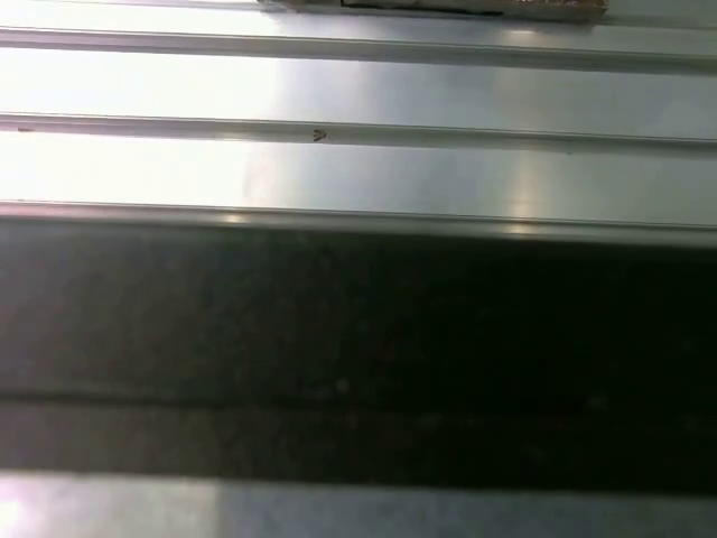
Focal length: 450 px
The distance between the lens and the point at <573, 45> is 20.2 cm.
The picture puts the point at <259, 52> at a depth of 20.4 cm.
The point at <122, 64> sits 19.9 cm from the camera.
